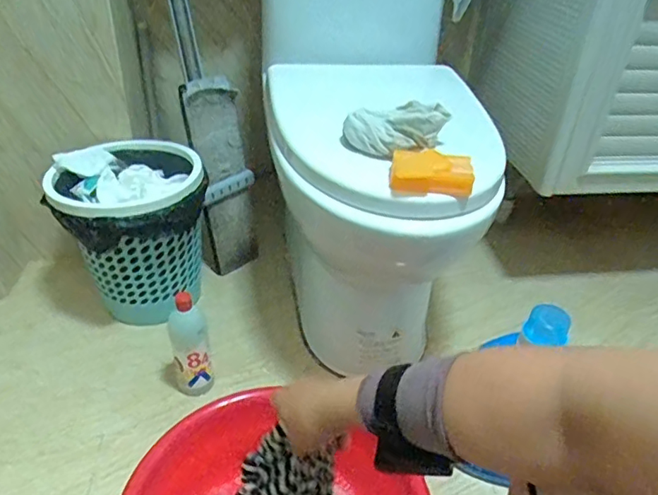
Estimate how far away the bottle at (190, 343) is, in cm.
87.2
